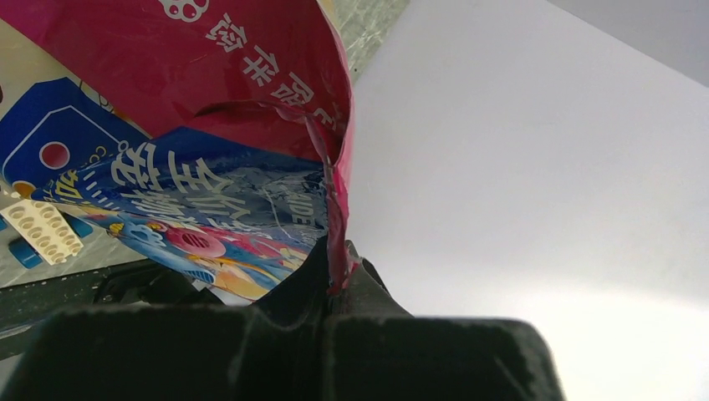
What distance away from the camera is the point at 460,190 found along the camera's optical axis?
27.89 inches

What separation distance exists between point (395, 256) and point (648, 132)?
1.637 ft

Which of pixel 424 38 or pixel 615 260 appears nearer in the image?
pixel 615 260

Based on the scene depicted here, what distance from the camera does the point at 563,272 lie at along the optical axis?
0.66 metres

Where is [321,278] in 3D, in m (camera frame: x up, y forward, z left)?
(-0.021, 0.098, 0.009)

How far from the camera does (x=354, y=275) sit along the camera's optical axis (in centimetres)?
10.1

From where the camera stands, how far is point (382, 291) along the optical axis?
0.09 m

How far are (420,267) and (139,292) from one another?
499 mm

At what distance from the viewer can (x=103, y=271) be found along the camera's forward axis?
1.521ft

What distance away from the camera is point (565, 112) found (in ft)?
2.13

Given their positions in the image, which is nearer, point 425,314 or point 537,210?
point 537,210

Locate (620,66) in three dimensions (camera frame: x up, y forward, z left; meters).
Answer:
(0.238, 0.623, -0.467)

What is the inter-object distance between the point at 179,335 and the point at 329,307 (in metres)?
0.05

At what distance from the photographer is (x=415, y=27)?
0.72 m

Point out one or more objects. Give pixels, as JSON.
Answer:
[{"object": "bag", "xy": [251, 75]}]

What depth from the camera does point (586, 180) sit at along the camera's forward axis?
2.114 feet

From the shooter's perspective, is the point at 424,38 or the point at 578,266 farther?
the point at 424,38

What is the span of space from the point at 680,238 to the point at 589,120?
24.9 centimetres
